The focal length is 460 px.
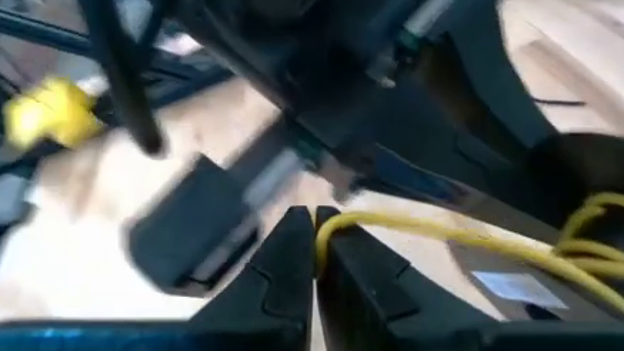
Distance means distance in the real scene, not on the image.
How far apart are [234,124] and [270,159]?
326 mm

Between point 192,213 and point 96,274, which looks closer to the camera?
point 192,213

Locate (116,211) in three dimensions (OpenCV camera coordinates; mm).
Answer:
(-186, 35, 426)

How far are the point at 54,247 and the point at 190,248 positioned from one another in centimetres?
37.7

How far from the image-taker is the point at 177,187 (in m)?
0.118

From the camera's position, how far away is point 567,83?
1.093 feet

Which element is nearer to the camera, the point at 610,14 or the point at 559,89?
the point at 559,89

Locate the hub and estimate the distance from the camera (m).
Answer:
[616, 271], 0.105 m

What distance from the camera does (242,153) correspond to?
0.455 feet

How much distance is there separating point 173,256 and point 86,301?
0.295 metres

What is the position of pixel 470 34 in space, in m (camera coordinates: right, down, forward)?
(0.043, -0.039, 0.130)

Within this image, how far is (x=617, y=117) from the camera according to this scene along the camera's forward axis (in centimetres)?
29.9

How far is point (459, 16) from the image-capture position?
128mm

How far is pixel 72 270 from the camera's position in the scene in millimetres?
389

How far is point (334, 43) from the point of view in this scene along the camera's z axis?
0.129m

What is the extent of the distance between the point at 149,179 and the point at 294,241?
39.2cm

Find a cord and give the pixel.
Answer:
(324, 229)

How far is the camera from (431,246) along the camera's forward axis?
0.285 metres

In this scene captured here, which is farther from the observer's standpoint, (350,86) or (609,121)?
(609,121)
